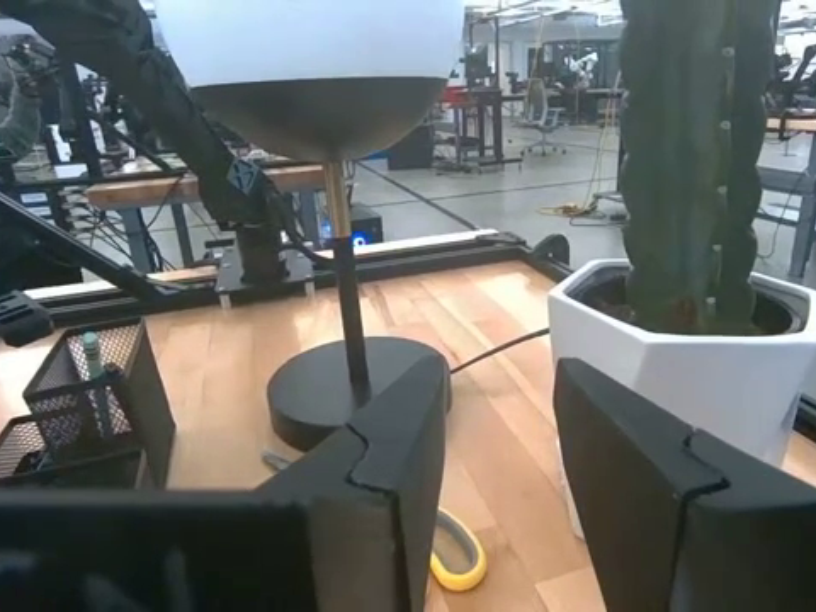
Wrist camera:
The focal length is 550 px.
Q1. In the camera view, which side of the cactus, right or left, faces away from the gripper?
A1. Right

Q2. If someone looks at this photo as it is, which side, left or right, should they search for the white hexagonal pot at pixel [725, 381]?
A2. Right

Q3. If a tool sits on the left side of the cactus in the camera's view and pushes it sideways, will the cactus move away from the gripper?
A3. Yes

